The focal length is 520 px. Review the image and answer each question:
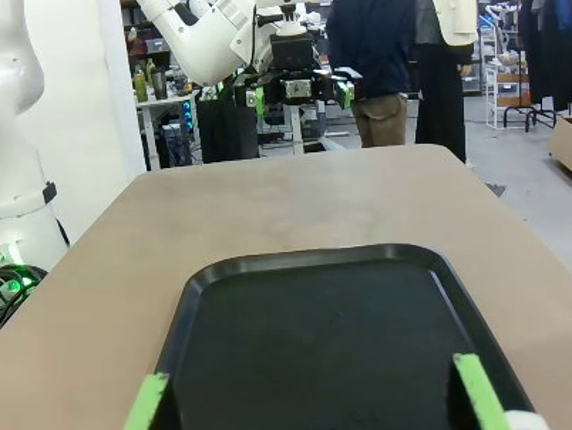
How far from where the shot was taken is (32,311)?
49.6 centimetres

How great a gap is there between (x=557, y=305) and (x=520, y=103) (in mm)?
4791

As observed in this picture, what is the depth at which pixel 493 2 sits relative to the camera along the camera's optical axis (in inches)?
194.56

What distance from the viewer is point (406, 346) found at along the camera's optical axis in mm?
374

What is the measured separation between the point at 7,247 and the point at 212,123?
2.565 meters

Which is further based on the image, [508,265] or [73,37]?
[73,37]

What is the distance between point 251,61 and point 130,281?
1.099 feet

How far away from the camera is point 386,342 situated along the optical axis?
15.05 inches

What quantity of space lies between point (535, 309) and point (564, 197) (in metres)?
3.033

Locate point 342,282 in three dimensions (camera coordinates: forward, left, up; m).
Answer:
(0.477, -0.052, -0.063)

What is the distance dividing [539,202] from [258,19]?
9.245 feet

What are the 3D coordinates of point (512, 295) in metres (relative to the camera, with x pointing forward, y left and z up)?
(0.413, -0.195, -0.069)

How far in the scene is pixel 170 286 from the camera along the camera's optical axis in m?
0.515

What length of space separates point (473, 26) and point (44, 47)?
2.198 meters

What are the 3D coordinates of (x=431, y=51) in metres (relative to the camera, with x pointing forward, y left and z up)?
(2.725, -0.818, 0.904)

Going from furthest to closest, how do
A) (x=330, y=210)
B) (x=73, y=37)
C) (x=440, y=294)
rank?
(x=73, y=37), (x=330, y=210), (x=440, y=294)

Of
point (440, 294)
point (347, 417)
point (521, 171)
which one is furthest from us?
point (521, 171)

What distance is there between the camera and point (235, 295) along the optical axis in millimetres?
483

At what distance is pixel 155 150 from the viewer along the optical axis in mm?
3389

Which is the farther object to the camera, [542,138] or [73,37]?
[542,138]

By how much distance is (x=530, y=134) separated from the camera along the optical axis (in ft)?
14.485

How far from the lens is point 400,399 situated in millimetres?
322
